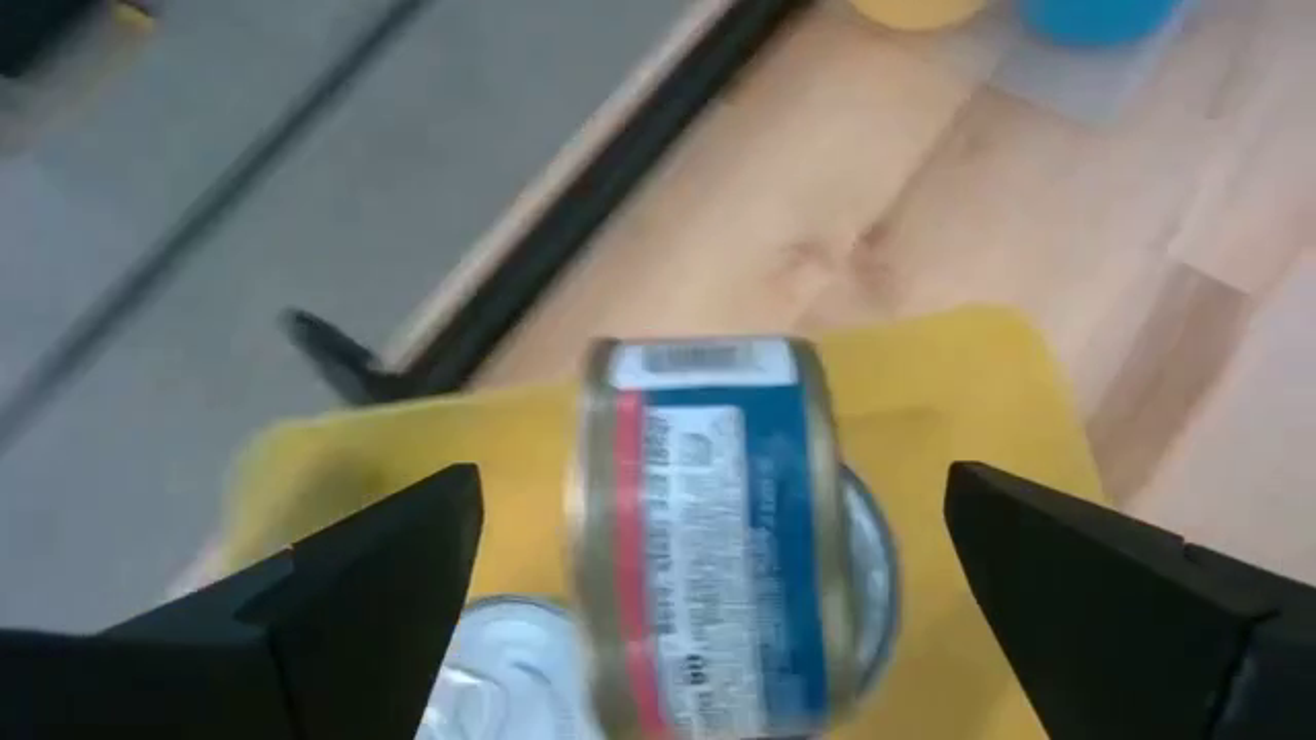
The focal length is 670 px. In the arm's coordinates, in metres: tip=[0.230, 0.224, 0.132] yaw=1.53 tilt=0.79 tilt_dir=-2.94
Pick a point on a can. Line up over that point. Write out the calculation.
Can: pixel (714, 556)
Spot straight below the gripper: (724, 491)
Gap right in the image: about 0.000 m
Gap up in the image: about -0.011 m
Image right, in the arm's axes = (cos(yaw), sin(yaw)) = (cos(1.53), sin(1.53)) = (0.041, 0.999)
Image up, in the arm's axes = (-sin(yaw), cos(yaw)) = (-0.999, 0.041)
Move = gap right * image right + gap up * image up = 0.000 * (0.041, 0.999) + (-0.011) * (-0.999, 0.041) = (0.011, 0.000) m
Target = tip + move = (0.230, 0.224) + (0.011, 0.000) = (0.241, 0.224) m
Distance to move = sqrt(0.011^2 + 0.000^2) = 0.011 m
Lined up before moving (within 0.02 m)? 0.011 < 0.02, so yes
